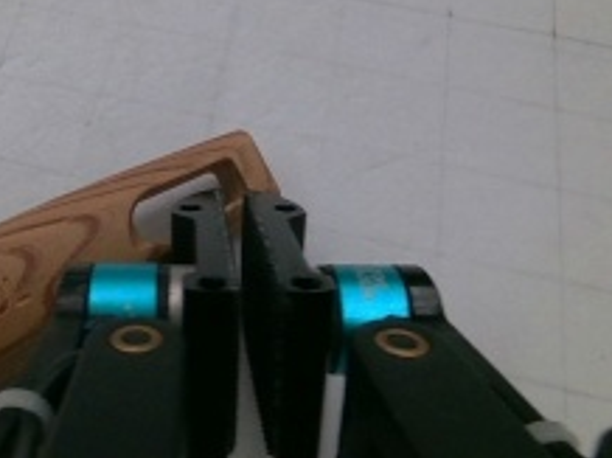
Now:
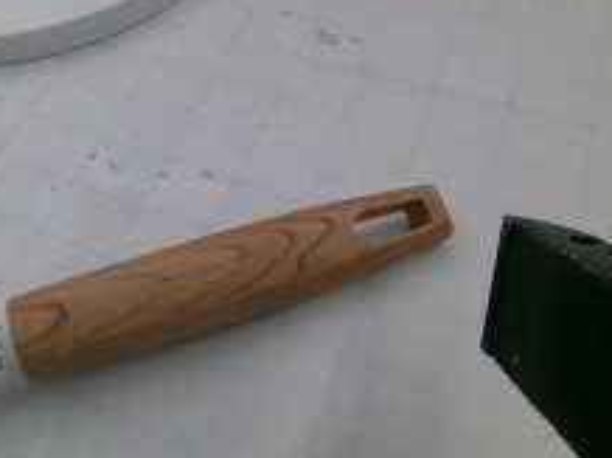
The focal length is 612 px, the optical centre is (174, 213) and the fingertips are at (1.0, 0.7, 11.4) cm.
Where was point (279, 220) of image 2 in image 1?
[12, 227]
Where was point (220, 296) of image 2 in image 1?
out of view
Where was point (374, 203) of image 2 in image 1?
[161, 176]
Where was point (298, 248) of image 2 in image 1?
[43, 275]
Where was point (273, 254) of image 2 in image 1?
[1, 293]
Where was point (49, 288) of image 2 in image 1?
out of view
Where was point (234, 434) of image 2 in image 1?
out of view
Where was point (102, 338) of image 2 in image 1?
out of view
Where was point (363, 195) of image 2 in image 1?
[146, 162]
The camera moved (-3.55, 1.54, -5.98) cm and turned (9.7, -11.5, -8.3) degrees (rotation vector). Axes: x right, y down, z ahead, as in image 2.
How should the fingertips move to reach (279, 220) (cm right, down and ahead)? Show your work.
In image 1: (12, 227)
Lens distortion: small
Without the rotation = (12, 227) rotated by (-9.7, 11.5, 8.3) degrees = (129, 315)
Shift in x = 129 - 279 = -150 px
Pixels from centre = 129 - 174 = -45 px
Depth = (focal length * move right - pixels from centre * move ahead) / shift = (612 * (-3.55) - (-45) * (-5.98)) / (-150) = (-2172.6 - 269.1) / (-150) = -2441.7 / (-150) = 16.3 cm
Right of the camera = (x - centre x) * depth / focal length = (279 - 174) * 16.3 / 612 = 2.8 cm
Down from the camera = (y - centre y) * depth / focal length = (220 - 213) * 16.3 / 612 = 0.2 cm
Offset = (right, down, depth) - fingertips = (2.8, 0.2, 16.3) - (1.0, 0.7, 11.4) = (1.8, -0.5, 4.9) cm
Would closing now pinch that exact spot? no
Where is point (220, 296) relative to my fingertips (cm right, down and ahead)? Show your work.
In image 1: out of view, so can't triangulate
Depth: about 15.1 cm
Right of the camera = (x - centre x) * depth / focal length = (220 - 174) * 15.1 / 612 = 1.1 cm
Down from the camera = (y - centre y) * depth / focal length = (296 - 213) * 15.1 / 612 = 2.0 cm
Offset = (right, down, depth) - fingertips = (1.1, 2.0, 15.1) - (1.0, 0.7, 11.4) = (0.1, 1.3, 3.7) cm
Would closing now pinch that exact spot? no
